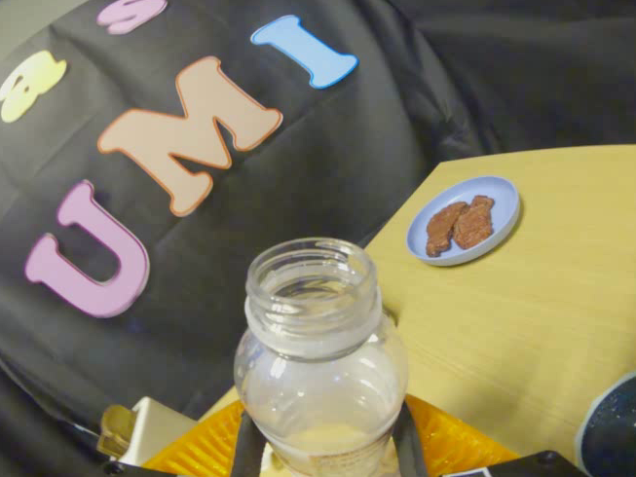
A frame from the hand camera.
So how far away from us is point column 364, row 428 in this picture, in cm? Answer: Depth: 8.5 cm.
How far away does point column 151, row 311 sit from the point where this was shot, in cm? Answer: Maybe 62.3 cm.
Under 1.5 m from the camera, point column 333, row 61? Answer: Yes
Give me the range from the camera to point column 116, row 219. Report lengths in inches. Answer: That's 23.6 in.
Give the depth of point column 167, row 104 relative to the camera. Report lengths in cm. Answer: 62.2 cm or so.
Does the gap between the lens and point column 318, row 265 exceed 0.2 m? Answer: No
